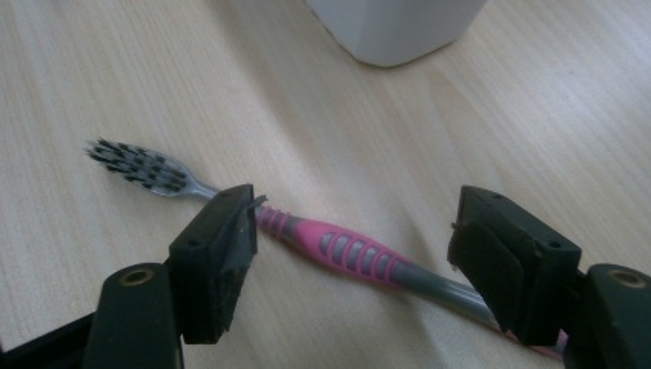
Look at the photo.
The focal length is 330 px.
[request] Is distance camera to the white rectangular holder at (399, 23) smaller than 50 millimetres? Write 1 for yes and 0 for no.
[reply] 0
[request] The surface at (484, 140) vs the surface at (329, 212), which is nearer the lens?
[reply] The surface at (329, 212)
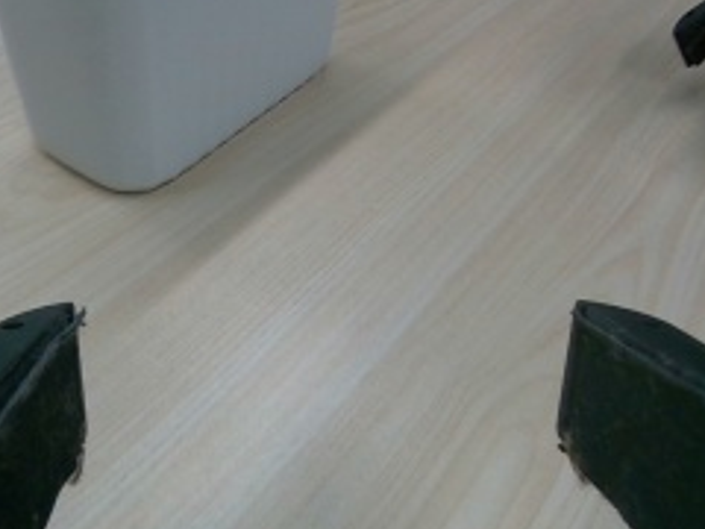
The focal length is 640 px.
[request] Is distance camera to the bin at (163, 57) smaller than 300 millimetres? Write 1 for yes and 0 for no.
[reply] 1
[request] The surface at (233, 318) vs the surface at (171, 448), which is nearer the lens?
[reply] The surface at (171, 448)
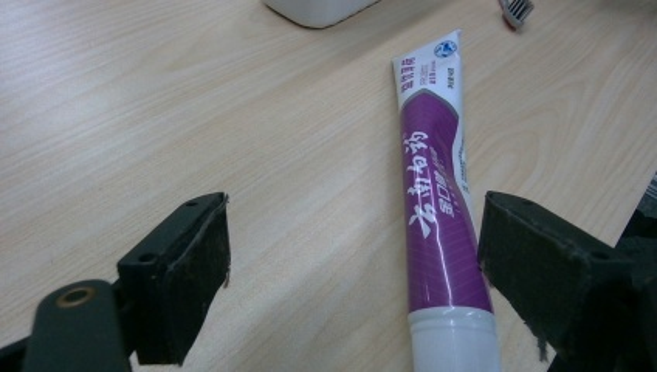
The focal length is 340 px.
[request] Is distance camera to the toothpaste tube at (437, 210) smaller than 52 millimetres? Write 1 for yes and 0 for no.
[reply] 0
[request] The surface at (315, 135) vs the surface at (412, 279), which is nearer the lens?
[reply] The surface at (412, 279)
